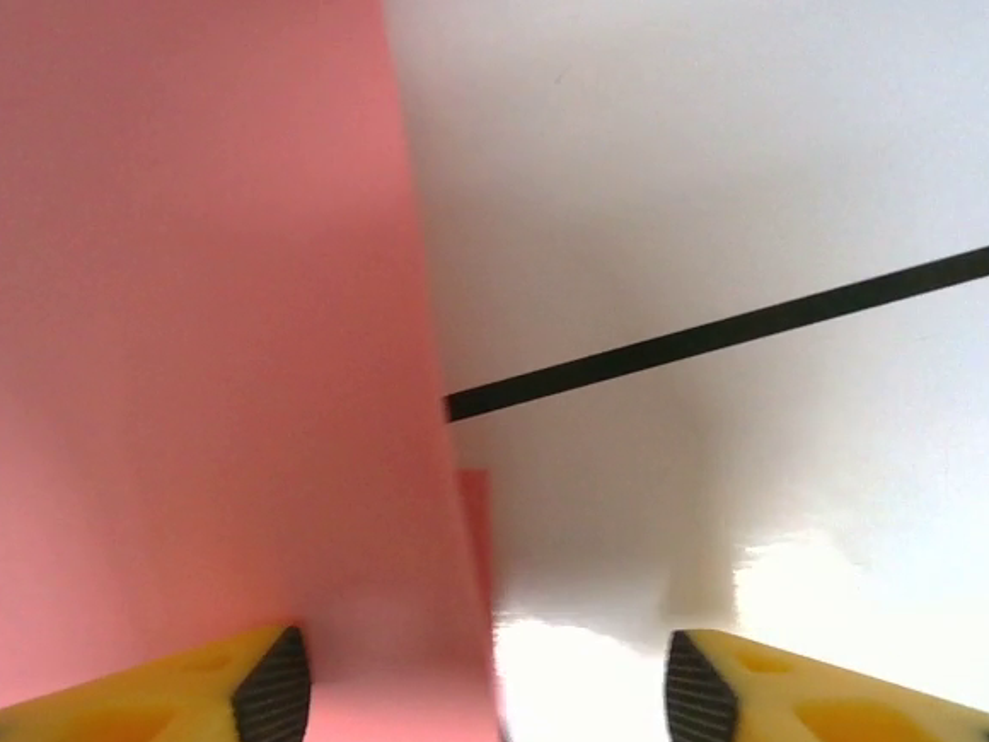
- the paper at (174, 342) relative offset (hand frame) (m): left: 0.045; up: 0.039; forward: 0.022
